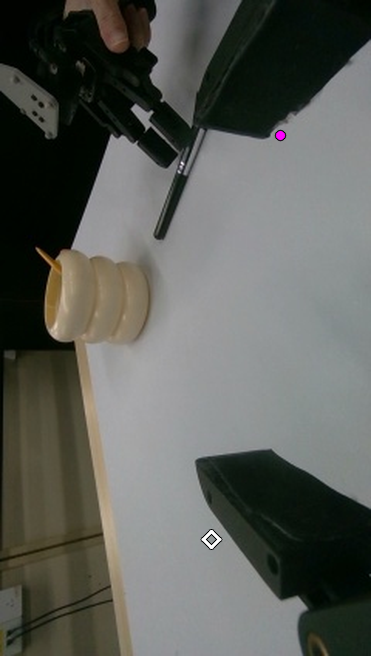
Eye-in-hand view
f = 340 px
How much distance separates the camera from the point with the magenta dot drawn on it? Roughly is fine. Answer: around 24 centimetres
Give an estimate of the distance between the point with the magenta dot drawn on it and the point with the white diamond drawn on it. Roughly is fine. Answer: around 31 centimetres
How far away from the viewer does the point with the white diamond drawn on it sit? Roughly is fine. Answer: around 27 centimetres
